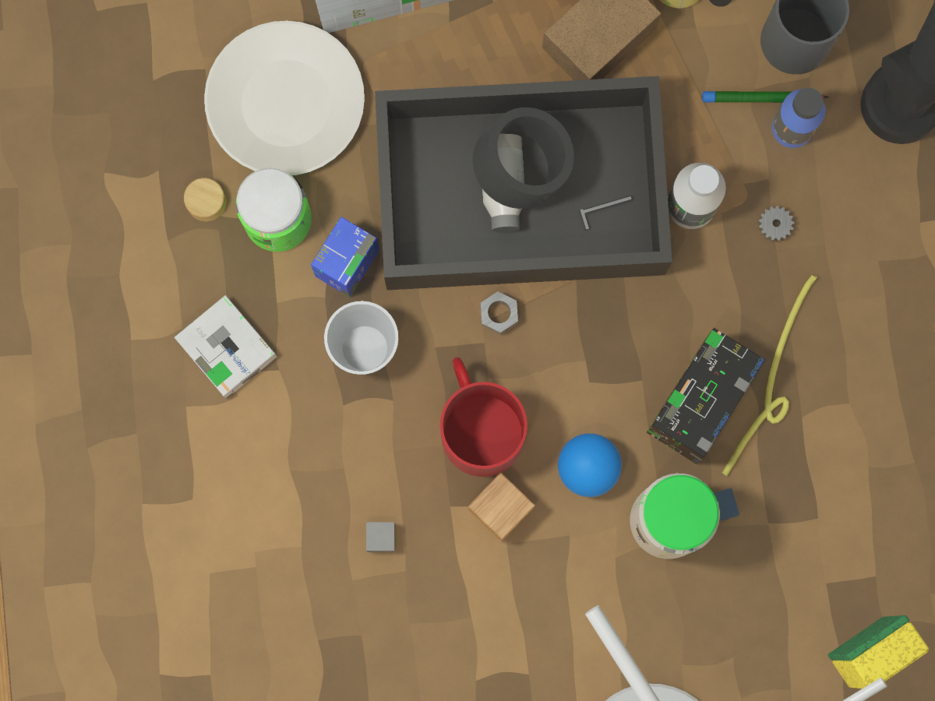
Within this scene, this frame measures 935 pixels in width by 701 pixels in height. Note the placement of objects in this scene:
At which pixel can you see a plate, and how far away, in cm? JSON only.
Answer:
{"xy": [284, 97], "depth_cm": 219.1}

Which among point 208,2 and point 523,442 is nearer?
point 523,442

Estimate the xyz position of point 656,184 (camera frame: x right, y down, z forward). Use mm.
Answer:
(198, -173, 2102)

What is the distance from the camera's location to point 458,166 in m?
2.179

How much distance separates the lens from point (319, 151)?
217.1 cm

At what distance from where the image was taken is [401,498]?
2.131 m

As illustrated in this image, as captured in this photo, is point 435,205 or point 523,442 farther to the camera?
point 435,205

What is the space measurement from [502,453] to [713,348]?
0.250 meters

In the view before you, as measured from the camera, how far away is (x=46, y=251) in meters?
2.170

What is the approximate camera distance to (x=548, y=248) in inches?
85.26

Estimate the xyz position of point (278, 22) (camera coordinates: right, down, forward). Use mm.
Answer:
(-205, -357, 2182)

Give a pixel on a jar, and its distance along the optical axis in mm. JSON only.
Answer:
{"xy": [675, 516], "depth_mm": 1987}

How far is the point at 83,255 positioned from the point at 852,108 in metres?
0.850

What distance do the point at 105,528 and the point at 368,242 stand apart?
41.1 centimetres

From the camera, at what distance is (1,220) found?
217.5 centimetres

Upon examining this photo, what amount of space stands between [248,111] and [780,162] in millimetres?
581

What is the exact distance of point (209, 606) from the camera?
2.115 m

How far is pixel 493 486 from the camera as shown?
82.04 inches
